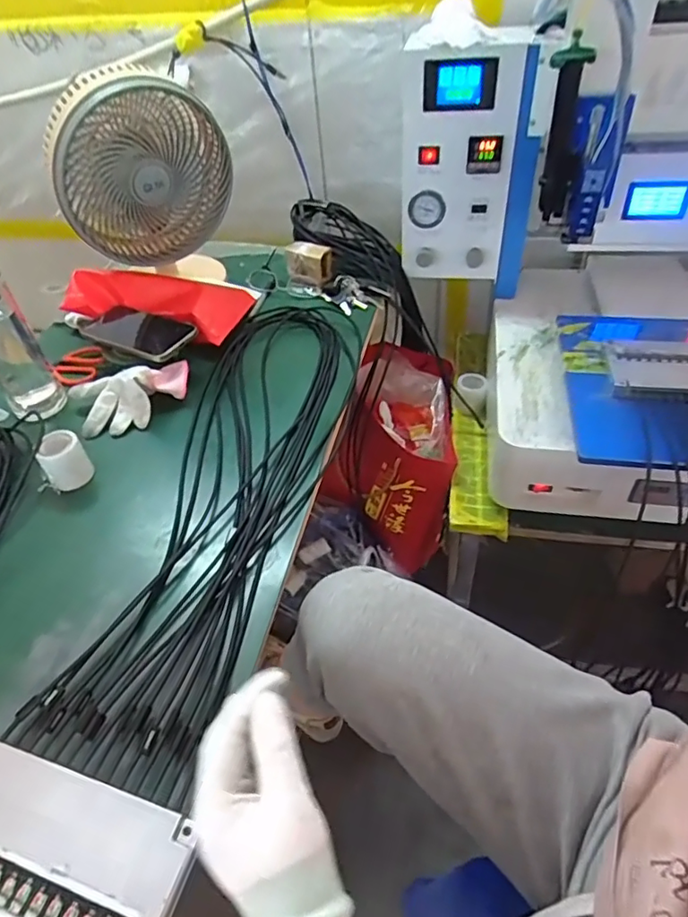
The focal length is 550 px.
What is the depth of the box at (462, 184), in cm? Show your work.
Edge pixels: (502, 43), (497, 299)
True size: about 38.3 cm
Apparent size = sqrt((502 - 497)^2 + (299 - 43)^2) = 256 px
Distance from the camera = focal length * true size / apparent size = 550 * 38.3 / 256 = 82.3 cm
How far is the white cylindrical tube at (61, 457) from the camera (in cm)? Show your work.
Edge pixels: (48, 433), (78, 489)
True size: about 7.1 cm
Apparent size = sqrt((78 - 48)^2 + (489 - 433)^2) = 64 px
Distance from the camera = focal length * true size / apparent size = 550 * 7.1 / 64 = 61.0 cm
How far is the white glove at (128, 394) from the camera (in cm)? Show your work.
Edge pixels: (72, 399), (187, 362)
True size: about 15.0 cm
Apparent size = sqrt((187 - 72)^2 + (399 - 362)^2) = 121 px
Distance from the camera = focal length * true size / apparent size = 550 * 15.0 / 121 = 68.2 cm
